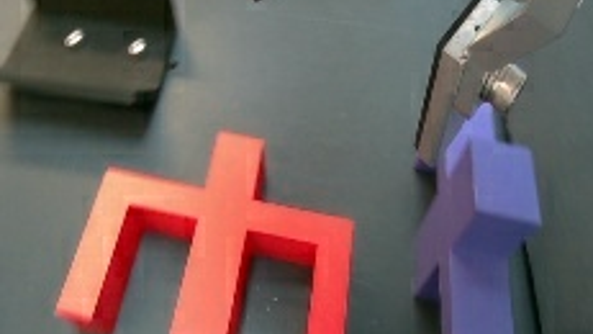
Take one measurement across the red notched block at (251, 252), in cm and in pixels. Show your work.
Actual size ≈ 15.5 cm
Endpoints: (90, 217), (348, 274)
Size in pixels = √((348 − 90)² + (274 − 217)²) = 264 px
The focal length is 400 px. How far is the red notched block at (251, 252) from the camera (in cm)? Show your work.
Depth = focal length × actual size ÷ size in pixels = 400 × 15.5 ÷ 264 = 23.5 cm
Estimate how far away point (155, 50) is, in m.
0.32
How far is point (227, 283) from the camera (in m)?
0.23
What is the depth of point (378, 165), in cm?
30.1
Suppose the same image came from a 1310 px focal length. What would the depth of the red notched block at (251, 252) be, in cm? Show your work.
Depth = focal length × actual size ÷ size in pixels = 1310 × 15.5 ÷ 264 = 76.9 cm
